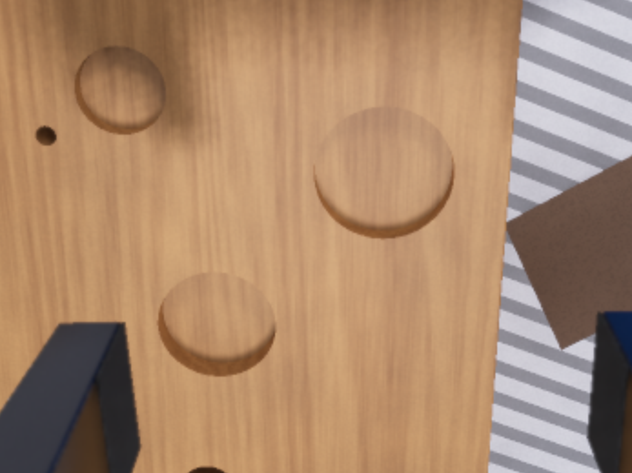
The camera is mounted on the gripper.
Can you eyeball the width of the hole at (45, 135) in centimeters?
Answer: approximately 0.5 cm
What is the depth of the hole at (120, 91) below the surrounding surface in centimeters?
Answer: approximately 0.5 cm
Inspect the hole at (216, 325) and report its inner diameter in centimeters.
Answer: approximately 3.1 cm
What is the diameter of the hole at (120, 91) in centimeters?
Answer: approximately 2.2 cm
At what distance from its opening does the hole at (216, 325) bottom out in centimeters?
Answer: approximately 0.7 cm
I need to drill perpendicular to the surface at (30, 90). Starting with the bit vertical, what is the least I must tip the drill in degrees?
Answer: approximately 0 deg
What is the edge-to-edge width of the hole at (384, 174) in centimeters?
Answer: approximately 3.4 cm
